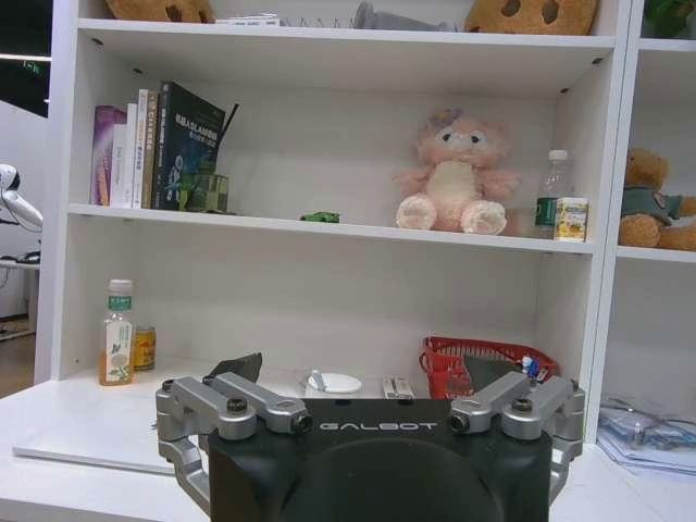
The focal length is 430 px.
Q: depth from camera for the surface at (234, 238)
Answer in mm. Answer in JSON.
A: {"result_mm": 1019}
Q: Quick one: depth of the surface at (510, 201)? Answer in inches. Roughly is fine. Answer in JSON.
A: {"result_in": 37}
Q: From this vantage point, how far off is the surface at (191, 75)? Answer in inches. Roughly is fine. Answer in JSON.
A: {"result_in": 38}
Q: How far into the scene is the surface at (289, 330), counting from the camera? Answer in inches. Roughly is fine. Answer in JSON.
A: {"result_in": 40}
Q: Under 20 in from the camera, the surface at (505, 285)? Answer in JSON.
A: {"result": false}
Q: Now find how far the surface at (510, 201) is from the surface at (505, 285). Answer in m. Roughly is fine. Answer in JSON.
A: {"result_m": 0.19}
